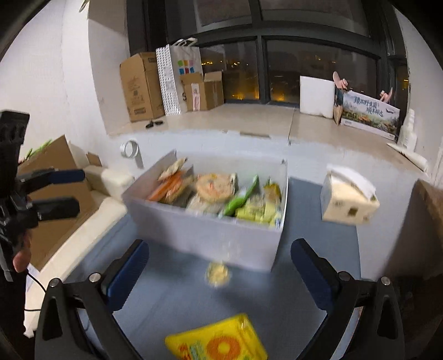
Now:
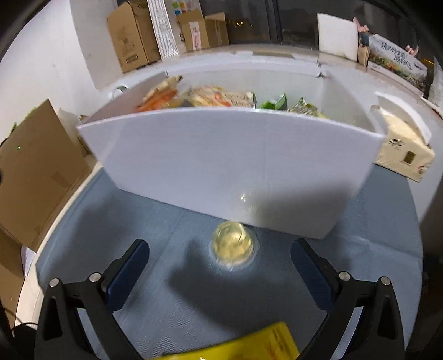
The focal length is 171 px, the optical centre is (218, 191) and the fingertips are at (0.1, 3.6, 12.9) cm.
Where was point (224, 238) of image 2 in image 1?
[213, 271]
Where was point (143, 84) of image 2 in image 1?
[159, 163]
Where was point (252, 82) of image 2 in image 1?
[235, 166]
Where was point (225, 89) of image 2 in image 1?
[217, 176]
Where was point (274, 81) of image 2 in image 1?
[251, 165]
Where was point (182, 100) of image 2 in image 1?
[188, 185]
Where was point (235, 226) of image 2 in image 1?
[219, 264]
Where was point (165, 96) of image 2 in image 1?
[175, 177]
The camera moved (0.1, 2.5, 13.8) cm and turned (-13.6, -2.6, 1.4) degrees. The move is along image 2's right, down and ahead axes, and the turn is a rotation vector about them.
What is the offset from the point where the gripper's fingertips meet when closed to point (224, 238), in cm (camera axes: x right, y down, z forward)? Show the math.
Same point in image 1: (213, 271)
Lens distortion: too large to triangulate
Estimated depth ≈ 12.9 cm
Right of the camera = (x - centre x) × depth / focal length = (224 - 218) × 12.9 / 171 = 0.5 cm
Down from the camera = (y - centre y) × depth / focal length = (238 - 191) × 12.9 / 171 = 3.5 cm
From the fingertips = (right, down, depth) - fingertips = (0.5, 3.5, 12.9) - (0.1, 3.6, 12.9) = (0.4, -0.1, 0.0) cm
Is that point where the fingertips would close? yes
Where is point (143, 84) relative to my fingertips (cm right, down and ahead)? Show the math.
Same point in image 1: (159, 163)
Lens distortion: too large to triangulate
Estimated depth ≈ 22.4 cm
Right of the camera ≈ -12.5 cm
Down from the camera ≈ -18.0 cm
From the fingertips = (right, down, depth) - fingertips = (-12.5, -18.0, 22.4) - (0.1, 3.6, 12.9) = (-12.6, -21.6, 9.5) cm
Is that point where the fingertips would close? no
